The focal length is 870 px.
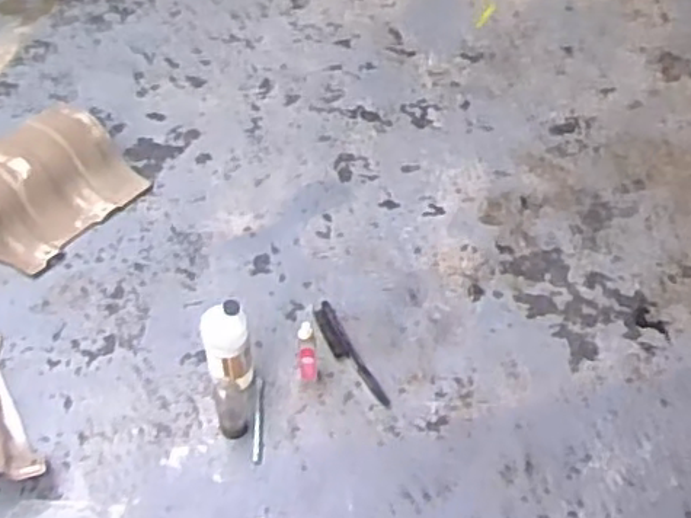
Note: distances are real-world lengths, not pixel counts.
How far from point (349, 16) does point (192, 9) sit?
44.5cm

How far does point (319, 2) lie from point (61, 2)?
2.381 ft

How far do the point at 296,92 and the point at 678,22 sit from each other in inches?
42.52

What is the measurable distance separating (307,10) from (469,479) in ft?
4.934

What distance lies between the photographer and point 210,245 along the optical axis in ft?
6.261

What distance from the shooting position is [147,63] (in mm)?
2328

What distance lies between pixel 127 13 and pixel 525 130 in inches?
46.12

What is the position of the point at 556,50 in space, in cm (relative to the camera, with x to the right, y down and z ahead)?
(57.0, -56.4, 233.9)

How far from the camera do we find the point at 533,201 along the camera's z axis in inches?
77.77

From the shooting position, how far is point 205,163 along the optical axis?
2.075 metres

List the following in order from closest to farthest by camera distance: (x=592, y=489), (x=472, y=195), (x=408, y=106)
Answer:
(x=592, y=489), (x=472, y=195), (x=408, y=106)

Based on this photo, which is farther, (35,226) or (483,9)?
(483,9)

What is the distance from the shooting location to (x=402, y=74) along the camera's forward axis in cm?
229.6

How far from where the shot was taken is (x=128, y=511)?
1.501 meters

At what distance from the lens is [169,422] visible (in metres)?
1.614

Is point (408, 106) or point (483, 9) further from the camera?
point (483, 9)

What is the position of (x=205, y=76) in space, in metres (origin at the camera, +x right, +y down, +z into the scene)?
(-0.361, -0.472, 2.282)

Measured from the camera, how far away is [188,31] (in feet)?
8.001

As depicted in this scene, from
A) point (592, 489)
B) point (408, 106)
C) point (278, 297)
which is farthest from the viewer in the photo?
point (408, 106)

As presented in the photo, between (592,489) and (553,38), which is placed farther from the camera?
(553,38)

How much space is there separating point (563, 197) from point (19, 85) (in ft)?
4.479

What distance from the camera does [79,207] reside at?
195.9 centimetres

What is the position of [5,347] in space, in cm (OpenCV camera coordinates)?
(-66.8, 17.4, 173.7)
